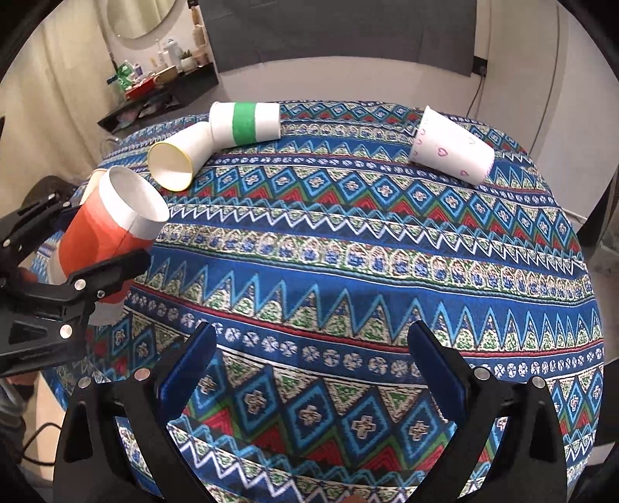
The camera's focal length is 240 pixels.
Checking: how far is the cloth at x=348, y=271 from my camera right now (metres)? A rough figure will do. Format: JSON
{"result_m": 0.18}
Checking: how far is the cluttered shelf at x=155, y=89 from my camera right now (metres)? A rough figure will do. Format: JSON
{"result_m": 0.69}
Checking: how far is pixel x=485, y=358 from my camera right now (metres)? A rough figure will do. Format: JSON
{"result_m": 0.13}
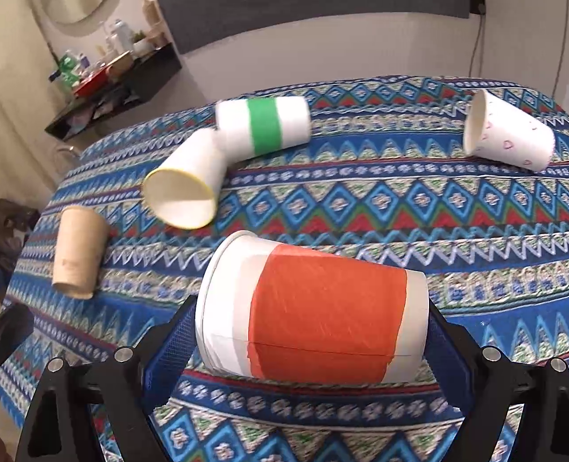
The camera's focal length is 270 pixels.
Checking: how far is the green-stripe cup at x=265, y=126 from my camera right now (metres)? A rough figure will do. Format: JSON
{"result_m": 0.26}
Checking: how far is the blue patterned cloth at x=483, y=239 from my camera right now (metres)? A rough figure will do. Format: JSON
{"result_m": 0.18}
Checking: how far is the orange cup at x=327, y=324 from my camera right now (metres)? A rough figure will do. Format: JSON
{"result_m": 0.09}
